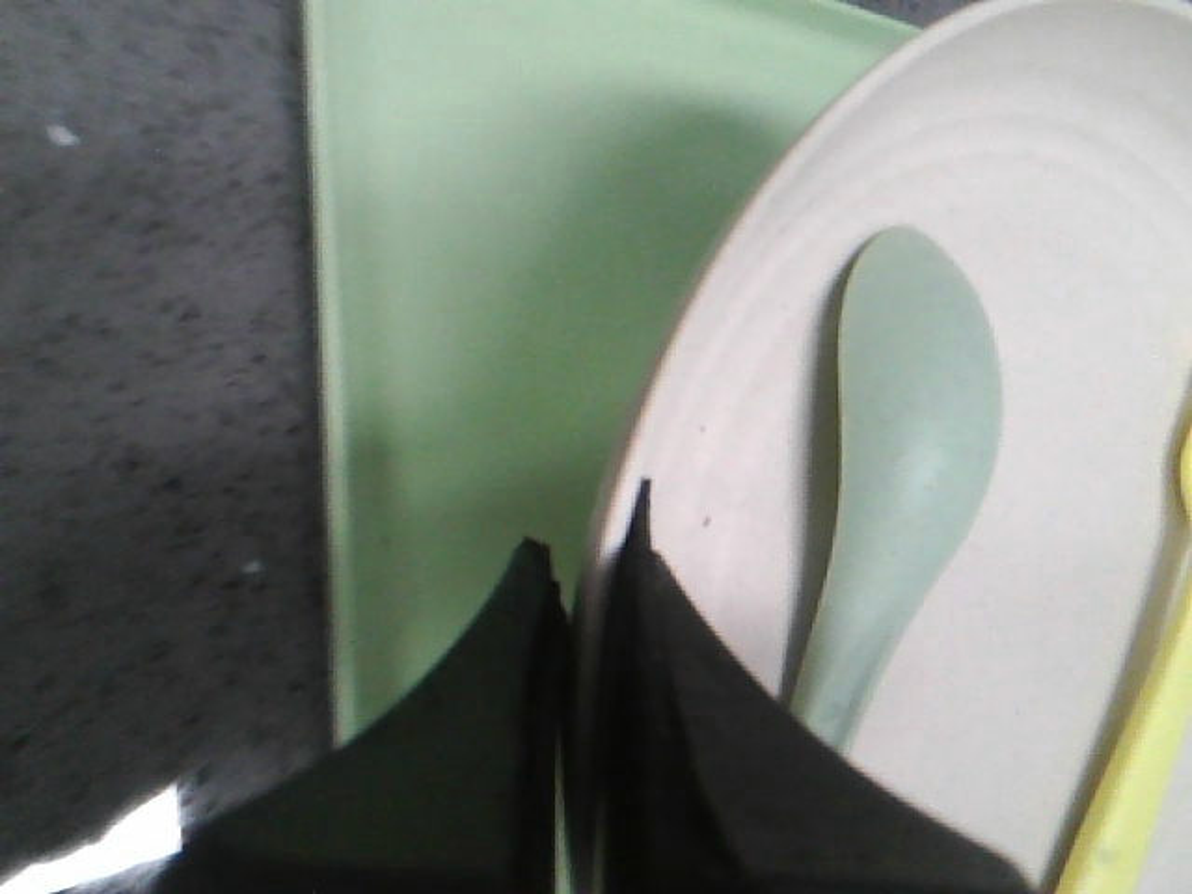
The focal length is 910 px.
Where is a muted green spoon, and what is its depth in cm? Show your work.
Location: (921, 382)
Endpoints: (884, 665), (935, 245)
Apparent span = √((935 − 884)² + (665 − 245)²) = 423 px
Physical span ≈ 8.4 cm
Depth = focal length × physical span / apparent span = 910 × 8.4 / 423 = 18.1 cm
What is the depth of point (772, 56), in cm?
28.7
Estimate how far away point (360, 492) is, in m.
0.187
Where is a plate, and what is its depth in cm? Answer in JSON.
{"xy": [1025, 131], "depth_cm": 18.0}
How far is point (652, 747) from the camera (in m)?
0.079
